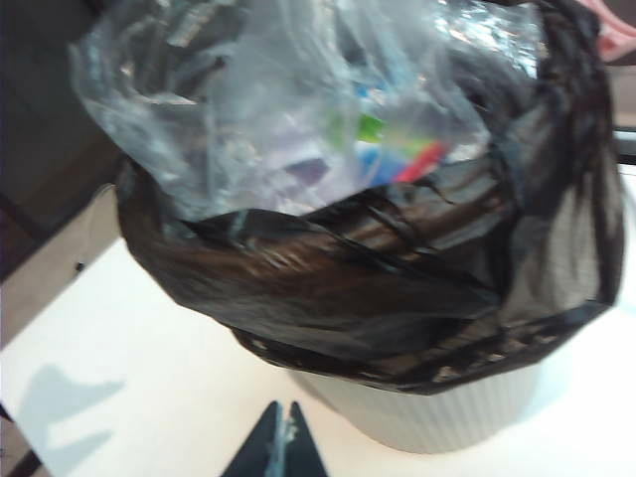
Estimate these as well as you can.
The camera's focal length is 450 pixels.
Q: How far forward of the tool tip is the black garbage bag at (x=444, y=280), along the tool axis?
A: approximately 0.064 m
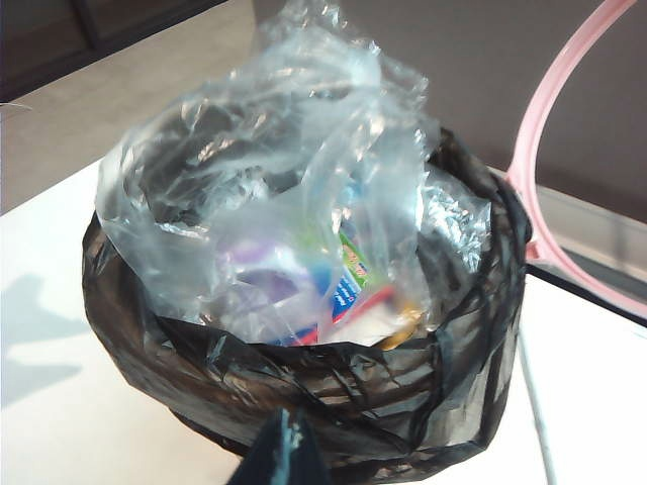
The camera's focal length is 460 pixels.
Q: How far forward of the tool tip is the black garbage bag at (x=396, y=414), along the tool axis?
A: approximately 0.069 m
